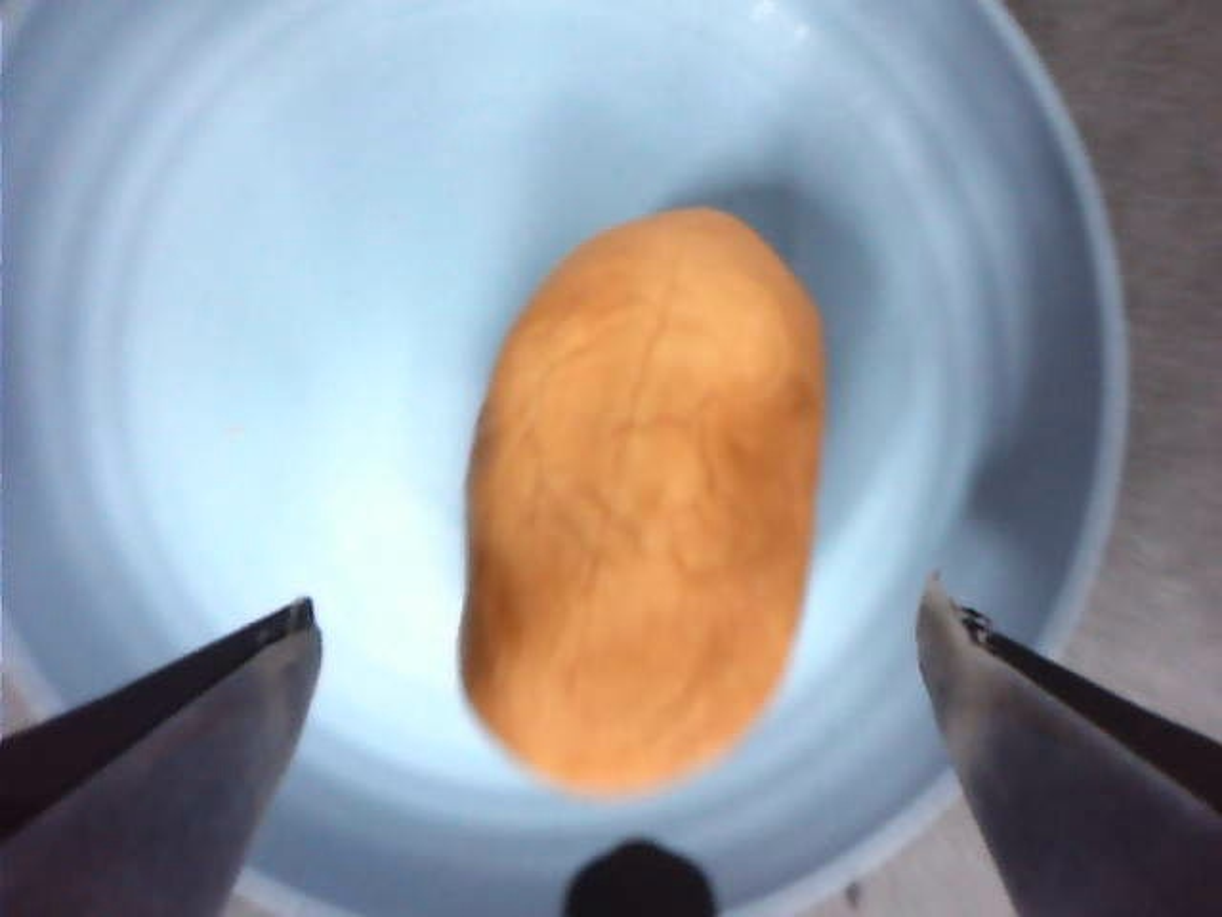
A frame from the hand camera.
(1) What is the longest dimension of the potato? Measure in centimeters.
Solution: 8.2 cm
(2) From this photo, how wide is the potato? Measure in centimeters.
Solution: 5.0 cm
(3) which is nearer, the pale blue plate or the potato
Solution: the potato
